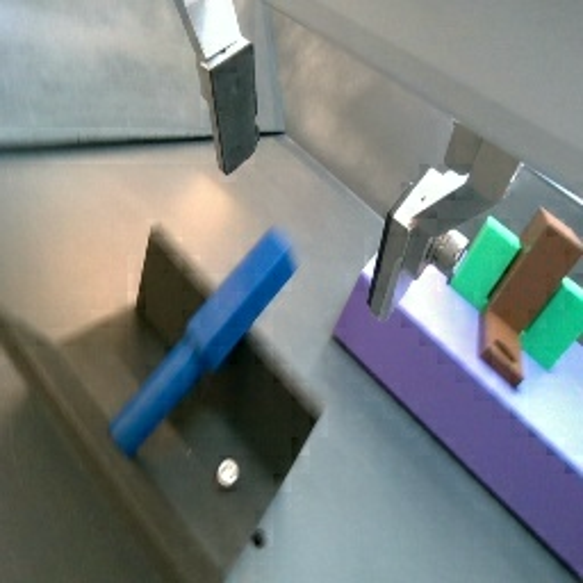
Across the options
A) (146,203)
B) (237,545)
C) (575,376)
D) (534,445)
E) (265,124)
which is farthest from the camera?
(265,124)

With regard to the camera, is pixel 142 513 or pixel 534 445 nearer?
pixel 142 513

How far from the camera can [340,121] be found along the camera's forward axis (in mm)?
560

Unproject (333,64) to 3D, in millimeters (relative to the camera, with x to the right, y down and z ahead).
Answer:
(76, -268, 557)

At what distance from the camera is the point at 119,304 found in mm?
221

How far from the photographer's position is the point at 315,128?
22.63 inches

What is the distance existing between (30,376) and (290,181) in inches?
15.24

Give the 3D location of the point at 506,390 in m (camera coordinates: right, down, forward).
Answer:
(0.160, 0.054, 0.254)

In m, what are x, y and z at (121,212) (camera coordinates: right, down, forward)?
(-0.128, -0.046, 0.278)

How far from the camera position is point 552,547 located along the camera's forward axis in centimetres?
25.0

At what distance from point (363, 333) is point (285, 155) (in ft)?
1.03

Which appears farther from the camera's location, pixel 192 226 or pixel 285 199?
pixel 285 199

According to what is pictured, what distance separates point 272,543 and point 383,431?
116 millimetres

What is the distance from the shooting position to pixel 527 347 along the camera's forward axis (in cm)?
31.6

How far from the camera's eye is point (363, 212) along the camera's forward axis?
20.80 inches

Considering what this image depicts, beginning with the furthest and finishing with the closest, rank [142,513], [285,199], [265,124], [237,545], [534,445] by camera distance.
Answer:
[265,124]
[285,199]
[534,445]
[237,545]
[142,513]

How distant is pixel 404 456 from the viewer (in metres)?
0.25

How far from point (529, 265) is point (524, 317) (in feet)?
0.11

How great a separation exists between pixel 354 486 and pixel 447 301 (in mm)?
160

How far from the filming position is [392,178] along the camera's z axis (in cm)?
53.6

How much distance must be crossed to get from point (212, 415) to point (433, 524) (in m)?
0.15

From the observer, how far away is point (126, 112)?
0.34 metres

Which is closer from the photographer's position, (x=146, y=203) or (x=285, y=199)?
(x=146, y=203)
